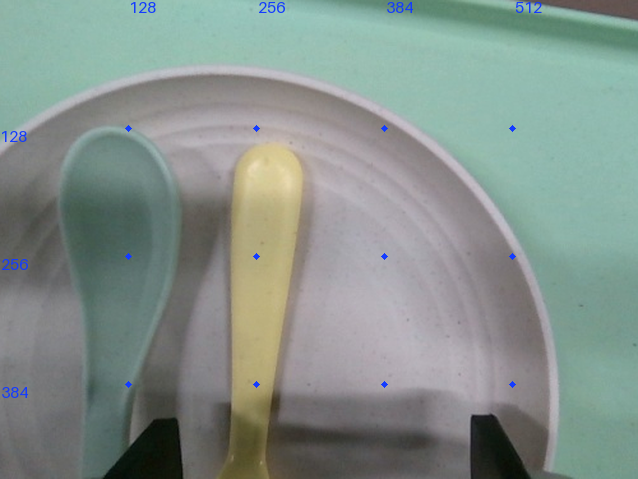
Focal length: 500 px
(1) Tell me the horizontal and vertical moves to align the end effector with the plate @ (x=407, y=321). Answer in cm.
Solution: 2.7 cm right and 3.4 cm up.
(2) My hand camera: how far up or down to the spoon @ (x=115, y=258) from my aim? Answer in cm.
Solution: 5.7 cm up.
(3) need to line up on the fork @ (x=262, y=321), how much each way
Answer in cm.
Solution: 1.9 cm left and 3.7 cm up.
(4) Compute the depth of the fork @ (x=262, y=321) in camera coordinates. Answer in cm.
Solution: 15.4 cm.
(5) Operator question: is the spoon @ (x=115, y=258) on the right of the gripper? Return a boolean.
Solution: False
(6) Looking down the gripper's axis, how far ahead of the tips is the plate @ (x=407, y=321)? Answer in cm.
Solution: 0.6 cm.
